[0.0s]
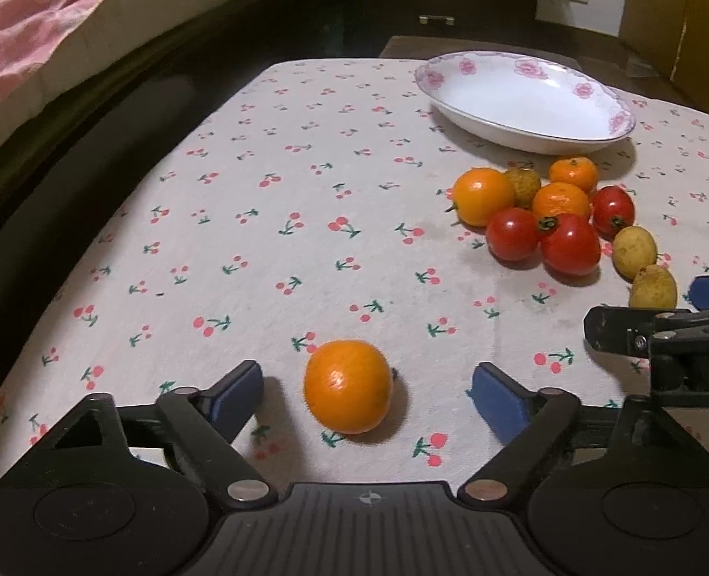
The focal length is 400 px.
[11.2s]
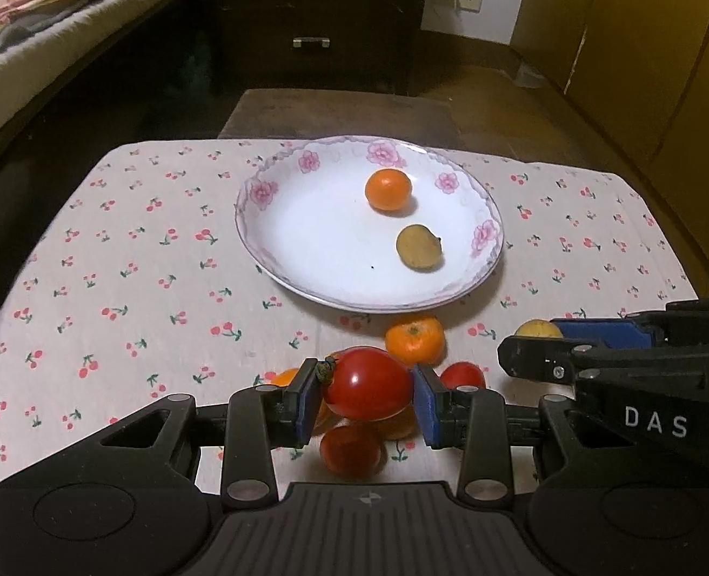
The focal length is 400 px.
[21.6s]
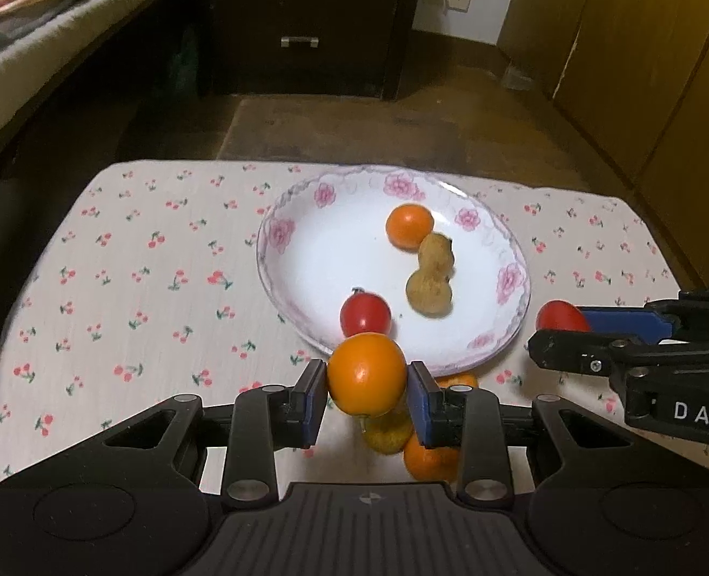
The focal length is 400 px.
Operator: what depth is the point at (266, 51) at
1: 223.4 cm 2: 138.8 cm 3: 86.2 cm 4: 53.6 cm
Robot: 3: 86.2 cm
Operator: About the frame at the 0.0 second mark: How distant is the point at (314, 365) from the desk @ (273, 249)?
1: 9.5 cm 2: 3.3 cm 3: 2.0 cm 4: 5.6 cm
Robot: 1: 9.5 cm
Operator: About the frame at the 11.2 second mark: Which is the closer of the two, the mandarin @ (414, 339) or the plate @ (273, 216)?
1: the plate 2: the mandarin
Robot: 2: the mandarin
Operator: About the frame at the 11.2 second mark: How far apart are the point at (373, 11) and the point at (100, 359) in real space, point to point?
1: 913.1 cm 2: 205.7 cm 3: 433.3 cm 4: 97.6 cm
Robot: 4: 97.6 cm
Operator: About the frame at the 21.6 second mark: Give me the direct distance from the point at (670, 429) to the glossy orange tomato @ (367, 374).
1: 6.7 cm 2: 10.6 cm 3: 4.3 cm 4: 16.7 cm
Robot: 2: 10.6 cm
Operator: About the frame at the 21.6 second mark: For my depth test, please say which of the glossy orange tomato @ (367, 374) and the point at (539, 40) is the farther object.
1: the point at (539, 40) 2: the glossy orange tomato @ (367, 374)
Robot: 1: the point at (539, 40)
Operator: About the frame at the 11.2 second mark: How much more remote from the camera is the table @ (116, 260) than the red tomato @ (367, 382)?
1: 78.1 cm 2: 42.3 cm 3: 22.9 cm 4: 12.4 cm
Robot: 4: 12.4 cm
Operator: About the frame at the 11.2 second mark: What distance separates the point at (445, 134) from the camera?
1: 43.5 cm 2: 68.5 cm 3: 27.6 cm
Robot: 1: 43.5 cm
